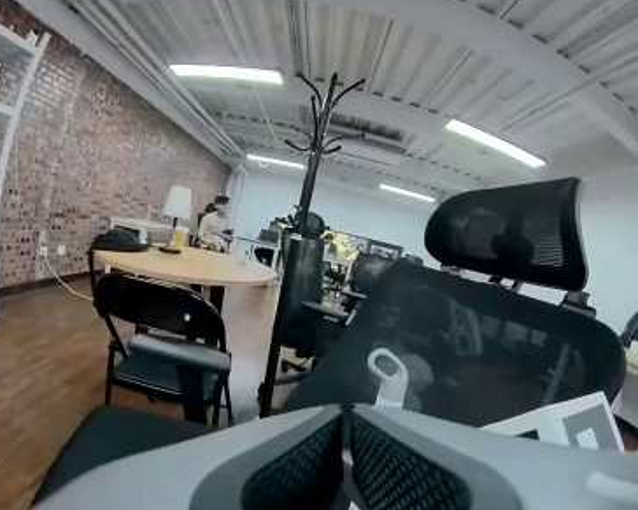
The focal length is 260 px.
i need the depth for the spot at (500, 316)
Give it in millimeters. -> approx. 310 millimeters
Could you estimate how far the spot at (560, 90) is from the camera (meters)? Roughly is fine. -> approx. 1.47 meters
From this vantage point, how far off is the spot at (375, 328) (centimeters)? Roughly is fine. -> approx. 51 centimeters
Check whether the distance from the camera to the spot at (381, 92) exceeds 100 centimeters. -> yes
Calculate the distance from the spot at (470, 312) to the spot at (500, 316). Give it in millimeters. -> approx. 53 millimeters
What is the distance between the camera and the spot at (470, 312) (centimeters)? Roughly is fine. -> approx. 36 centimeters
